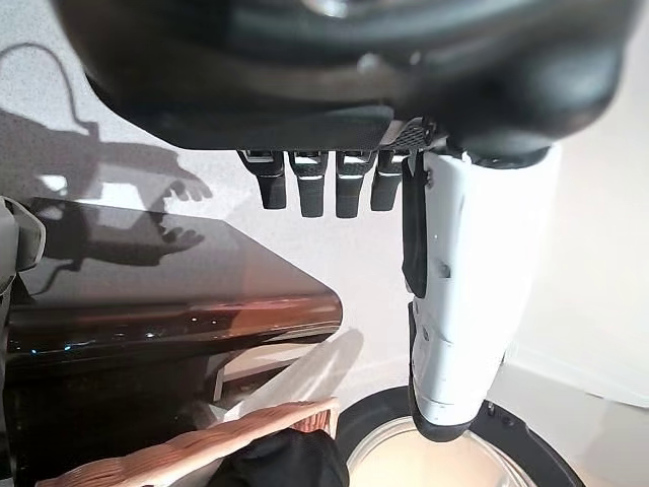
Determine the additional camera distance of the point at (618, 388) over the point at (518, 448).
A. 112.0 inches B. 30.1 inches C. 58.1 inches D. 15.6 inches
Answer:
B
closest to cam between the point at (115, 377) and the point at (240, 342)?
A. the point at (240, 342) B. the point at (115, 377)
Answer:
B
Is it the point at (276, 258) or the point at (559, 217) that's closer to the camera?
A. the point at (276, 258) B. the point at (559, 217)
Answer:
A
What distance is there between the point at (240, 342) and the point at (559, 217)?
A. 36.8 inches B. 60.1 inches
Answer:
B
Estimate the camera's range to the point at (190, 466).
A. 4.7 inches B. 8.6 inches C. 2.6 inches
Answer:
B
